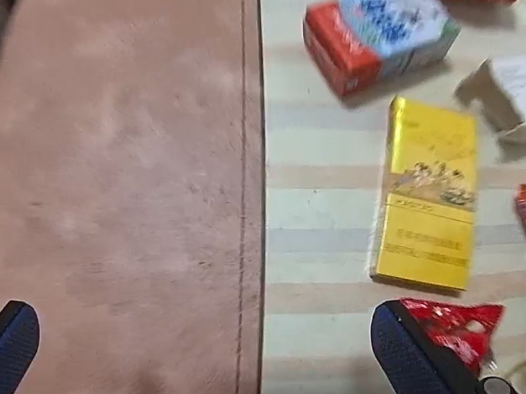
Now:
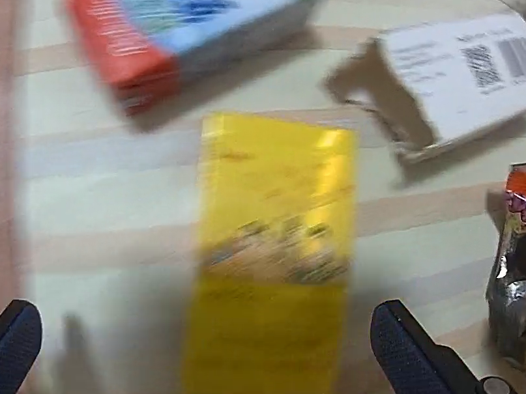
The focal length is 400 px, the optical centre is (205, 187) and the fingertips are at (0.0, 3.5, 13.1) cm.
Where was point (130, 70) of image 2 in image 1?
[357, 64]
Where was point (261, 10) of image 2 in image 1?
[424, 40]
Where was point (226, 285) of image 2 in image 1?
[404, 199]
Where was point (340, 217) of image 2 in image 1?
[468, 168]
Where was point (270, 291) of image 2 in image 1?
[431, 206]
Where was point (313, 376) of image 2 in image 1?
[455, 269]
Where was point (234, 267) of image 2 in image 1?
[409, 189]
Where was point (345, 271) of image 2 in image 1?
[472, 202]
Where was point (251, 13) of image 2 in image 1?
[418, 40]
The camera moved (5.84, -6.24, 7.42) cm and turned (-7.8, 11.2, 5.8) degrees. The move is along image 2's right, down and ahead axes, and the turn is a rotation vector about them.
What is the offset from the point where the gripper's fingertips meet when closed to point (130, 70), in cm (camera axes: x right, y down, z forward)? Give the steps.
Same point in image 1: (357, 64)
Lens distortion: too large to triangulate
Depth: about 12.4 cm
Right of the camera: about -2.4 cm
Down from the camera: about -3.8 cm
From the fingertips = (right, down, depth) - fingertips = (-2.4, -3.8, 12.4) - (0.0, 3.5, 13.1) = (-2.4, -7.3, -0.7) cm
Would closing now pinch that exact spot? no
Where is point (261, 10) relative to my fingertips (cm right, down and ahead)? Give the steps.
Same point in image 1: (424, 40)
Lens distortion: too large to triangulate
Depth: about 13.0 cm
Right of the camera: about 2.0 cm
Down from the camera: about -6.2 cm
From the fingertips = (right, down, depth) - fingertips = (2.0, -6.2, 13.0) - (0.0, 3.5, 13.1) = (2.0, -9.7, -0.1) cm
Would closing now pinch that exact spot? no
